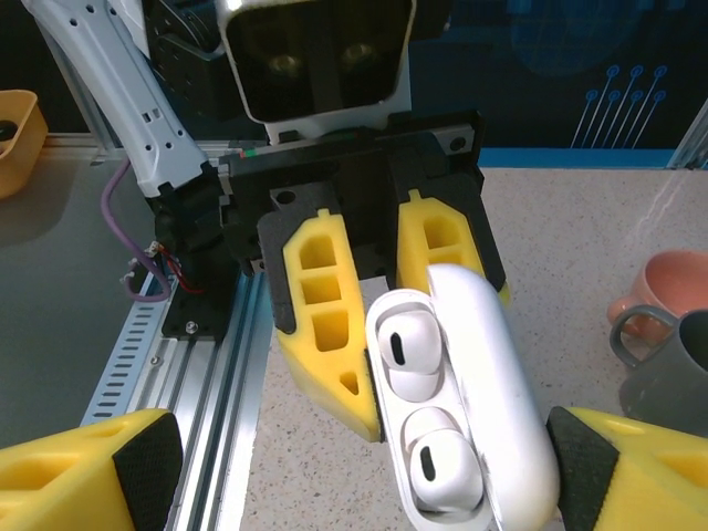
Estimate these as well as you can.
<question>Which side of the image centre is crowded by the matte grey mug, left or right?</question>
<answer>Right.</answer>
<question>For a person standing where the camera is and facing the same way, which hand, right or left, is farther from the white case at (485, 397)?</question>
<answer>Left.</answer>
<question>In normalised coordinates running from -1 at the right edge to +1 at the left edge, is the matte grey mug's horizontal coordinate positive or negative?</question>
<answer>Negative.</answer>
